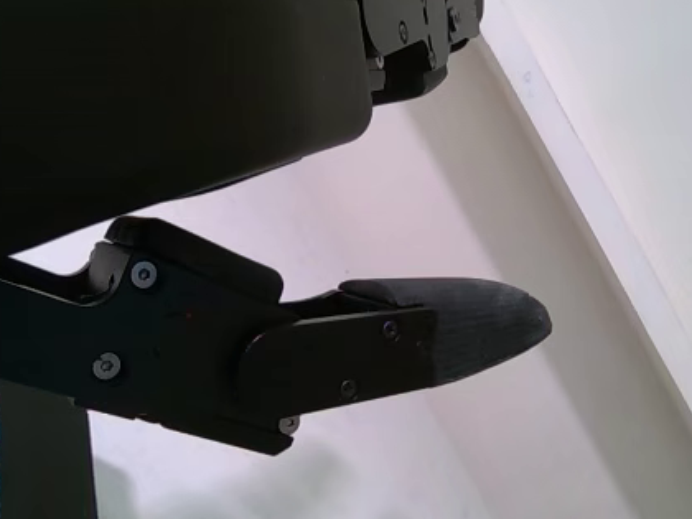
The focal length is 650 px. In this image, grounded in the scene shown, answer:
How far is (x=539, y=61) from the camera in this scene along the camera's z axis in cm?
54.1

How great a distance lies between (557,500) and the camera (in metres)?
0.581

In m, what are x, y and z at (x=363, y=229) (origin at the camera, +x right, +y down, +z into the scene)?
(0.016, -0.028, 0.612)

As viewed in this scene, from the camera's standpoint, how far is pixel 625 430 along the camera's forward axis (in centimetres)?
55.8

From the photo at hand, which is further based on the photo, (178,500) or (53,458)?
(178,500)

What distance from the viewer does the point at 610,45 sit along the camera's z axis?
0.521 metres

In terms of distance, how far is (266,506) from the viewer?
300mm

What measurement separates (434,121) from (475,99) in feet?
0.131

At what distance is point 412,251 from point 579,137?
170 millimetres

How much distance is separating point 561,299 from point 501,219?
3.35 inches

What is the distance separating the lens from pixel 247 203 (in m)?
0.493

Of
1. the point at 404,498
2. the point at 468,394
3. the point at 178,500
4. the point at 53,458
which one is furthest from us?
the point at 468,394

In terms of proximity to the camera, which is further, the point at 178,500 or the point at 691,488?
the point at 691,488

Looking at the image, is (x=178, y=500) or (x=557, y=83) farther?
(x=557, y=83)

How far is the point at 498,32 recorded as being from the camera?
1.759ft

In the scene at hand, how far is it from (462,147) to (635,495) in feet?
1.107

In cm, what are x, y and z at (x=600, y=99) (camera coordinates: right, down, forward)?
(20.4, -12.8, 52.8)

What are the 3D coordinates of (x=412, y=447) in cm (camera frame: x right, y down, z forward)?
(5.1, 14.4, 49.2)

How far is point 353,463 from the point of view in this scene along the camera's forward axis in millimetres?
396

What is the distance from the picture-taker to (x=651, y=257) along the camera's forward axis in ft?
1.733

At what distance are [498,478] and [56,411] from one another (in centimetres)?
50.1

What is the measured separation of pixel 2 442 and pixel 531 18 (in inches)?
20.24

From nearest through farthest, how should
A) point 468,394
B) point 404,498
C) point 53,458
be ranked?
point 53,458 → point 404,498 → point 468,394
